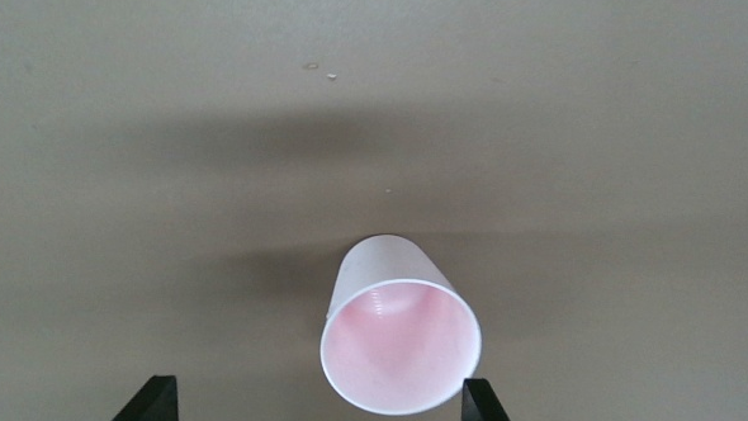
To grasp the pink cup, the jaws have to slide right.
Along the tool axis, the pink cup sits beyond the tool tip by 15 cm.
